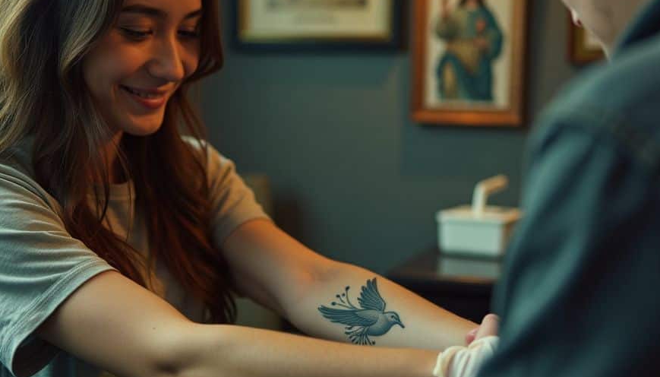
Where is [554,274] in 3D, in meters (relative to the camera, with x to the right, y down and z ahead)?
(0.13, 0.05, 0.54)

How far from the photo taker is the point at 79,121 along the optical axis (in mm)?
1284

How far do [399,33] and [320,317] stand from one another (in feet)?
5.22

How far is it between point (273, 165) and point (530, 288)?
8.30ft

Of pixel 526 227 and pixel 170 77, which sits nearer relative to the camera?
pixel 526 227

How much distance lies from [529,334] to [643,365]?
6 cm

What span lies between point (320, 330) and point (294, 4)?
1696 mm

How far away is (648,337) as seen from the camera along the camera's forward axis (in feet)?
1.73

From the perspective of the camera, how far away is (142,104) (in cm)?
135

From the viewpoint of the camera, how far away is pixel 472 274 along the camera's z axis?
2.32m

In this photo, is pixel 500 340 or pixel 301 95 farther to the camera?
pixel 301 95

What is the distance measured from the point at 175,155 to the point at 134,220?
0.45 feet

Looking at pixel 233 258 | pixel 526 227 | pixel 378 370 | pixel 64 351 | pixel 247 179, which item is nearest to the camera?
pixel 526 227

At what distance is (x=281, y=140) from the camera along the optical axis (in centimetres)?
305

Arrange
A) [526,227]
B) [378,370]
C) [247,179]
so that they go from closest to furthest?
[526,227] → [378,370] → [247,179]

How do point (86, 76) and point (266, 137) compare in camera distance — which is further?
point (266, 137)

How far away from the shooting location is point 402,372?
104 centimetres

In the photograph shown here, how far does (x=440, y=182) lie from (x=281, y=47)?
66 centimetres

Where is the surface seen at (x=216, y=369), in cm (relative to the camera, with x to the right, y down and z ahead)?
(-12, 20, 104)

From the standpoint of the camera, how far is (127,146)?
1.52 metres

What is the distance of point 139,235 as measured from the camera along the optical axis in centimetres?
145

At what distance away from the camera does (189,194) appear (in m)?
1.50

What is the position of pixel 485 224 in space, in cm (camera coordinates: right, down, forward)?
(42, 10, 256)
